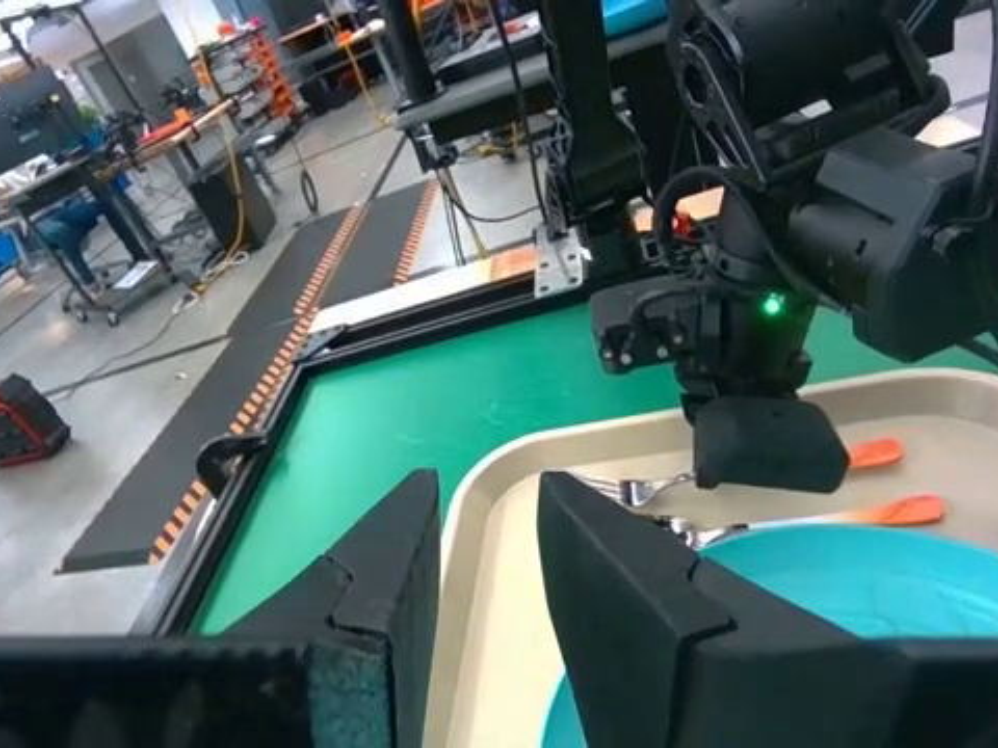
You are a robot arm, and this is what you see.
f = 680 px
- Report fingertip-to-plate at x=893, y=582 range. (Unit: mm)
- 341 millimeters
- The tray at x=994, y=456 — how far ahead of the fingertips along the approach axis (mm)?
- 272 millimeters
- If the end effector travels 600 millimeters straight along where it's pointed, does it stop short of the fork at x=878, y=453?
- nope
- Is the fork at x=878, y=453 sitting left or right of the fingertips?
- right
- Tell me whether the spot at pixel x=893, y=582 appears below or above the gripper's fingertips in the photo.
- below
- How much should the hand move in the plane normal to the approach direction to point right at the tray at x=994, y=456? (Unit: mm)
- 335 millimeters to the right / 127 millimeters down
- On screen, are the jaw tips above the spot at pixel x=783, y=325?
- nope
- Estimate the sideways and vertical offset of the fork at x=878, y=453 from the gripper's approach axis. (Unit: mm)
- 281 millimeters to the right / 138 millimeters down
